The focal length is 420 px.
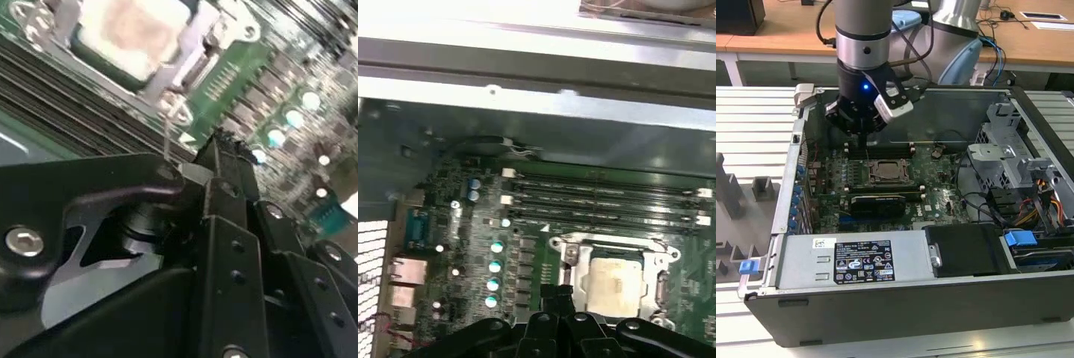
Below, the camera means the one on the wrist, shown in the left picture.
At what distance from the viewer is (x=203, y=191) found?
0.12m

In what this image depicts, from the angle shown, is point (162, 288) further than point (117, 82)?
No

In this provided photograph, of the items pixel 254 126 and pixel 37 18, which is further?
pixel 254 126

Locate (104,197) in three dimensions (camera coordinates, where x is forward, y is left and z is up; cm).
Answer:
(9.2, 1.6, -0.4)

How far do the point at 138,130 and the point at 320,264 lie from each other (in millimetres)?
150

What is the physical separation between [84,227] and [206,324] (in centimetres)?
3.9

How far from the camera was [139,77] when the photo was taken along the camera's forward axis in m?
0.21

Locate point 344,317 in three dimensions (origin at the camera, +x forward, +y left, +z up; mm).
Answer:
(82, -33, -28)

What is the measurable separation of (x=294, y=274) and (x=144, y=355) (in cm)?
4.1

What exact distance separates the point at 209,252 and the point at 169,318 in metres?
0.02

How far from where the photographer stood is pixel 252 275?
0.08 metres

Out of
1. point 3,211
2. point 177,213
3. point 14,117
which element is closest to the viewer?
point 3,211

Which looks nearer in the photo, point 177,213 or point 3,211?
point 3,211

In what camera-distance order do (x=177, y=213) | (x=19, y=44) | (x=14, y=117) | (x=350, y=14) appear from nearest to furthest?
1. (x=177, y=213)
2. (x=350, y=14)
3. (x=19, y=44)
4. (x=14, y=117)

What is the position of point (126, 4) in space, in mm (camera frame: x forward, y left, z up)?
(189, 23, 78)

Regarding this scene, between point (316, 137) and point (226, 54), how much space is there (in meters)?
0.07

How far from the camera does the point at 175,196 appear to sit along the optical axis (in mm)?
109

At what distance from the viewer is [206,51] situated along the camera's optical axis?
0.20 m

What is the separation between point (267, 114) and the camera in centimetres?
22.1

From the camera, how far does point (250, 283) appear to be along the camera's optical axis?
8.2 centimetres

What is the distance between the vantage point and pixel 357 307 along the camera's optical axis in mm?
100

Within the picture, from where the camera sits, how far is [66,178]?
3.57 inches
